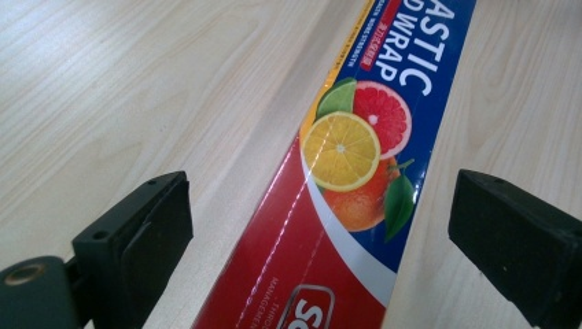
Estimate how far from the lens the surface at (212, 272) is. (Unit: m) I'd say 0.147 m.
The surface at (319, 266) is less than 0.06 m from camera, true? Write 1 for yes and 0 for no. 0
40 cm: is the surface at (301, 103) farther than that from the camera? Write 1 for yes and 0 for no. 0
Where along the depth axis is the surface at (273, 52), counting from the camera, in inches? 7.9 in.
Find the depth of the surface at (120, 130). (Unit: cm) 17.4 cm, roughly.
